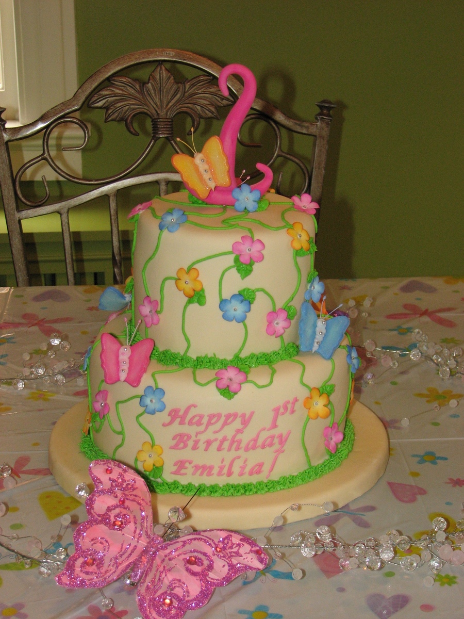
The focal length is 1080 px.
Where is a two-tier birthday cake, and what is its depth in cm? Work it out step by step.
Position in the image: (230, 346)
Opposite edges: (220, 74), (251, 523)
Span in pixels = sqrt((251 - 220)**2 + (523 - 74)**2) = 450 px
Actual span ~ 40.2 cm
Depth = focal length * actual span / span in pixels = 1080 * 40.2 / 450 = 96.5 cm
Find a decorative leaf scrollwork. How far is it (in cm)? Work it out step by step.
Position in the image: (159, 98)
Opposite edges: (89, 100), (231, 98)
Span in pixels = sqrt((231 - 89)**2 + (100 - 98)**2) = 142 px
Actual span ~ 17.6 cm
Depth = focal length * actual span / span in pixels = 1080 * 17.6 / 142 = 133.9 cm
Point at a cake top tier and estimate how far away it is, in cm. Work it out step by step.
Position in the image: (222, 275)
Opposite edges: (134, 284), (312, 265)
Span in pixels = sqrt((312 - 134)**2 + (284 - 265)**2) = 179 px
Actual span ~ 15.9 cm
Depth = focal length * actual span / span in pixels = 1080 * 15.9 / 179 = 95.9 cm
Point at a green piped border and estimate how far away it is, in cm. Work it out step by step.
Position in the image: (237, 488)
Opposite edges: (89, 458), (347, 456)
Span in pixels = sqrt((347 - 89)**2 + (458 - 456)**2) = 258 px
Actual span ~ 23.4 cm
Depth = focal length * actual span / span in pixels = 1080 * 23.4 / 258 = 98.0 cm
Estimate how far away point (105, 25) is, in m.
1.721
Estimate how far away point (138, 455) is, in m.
0.968
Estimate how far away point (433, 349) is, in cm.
125.0
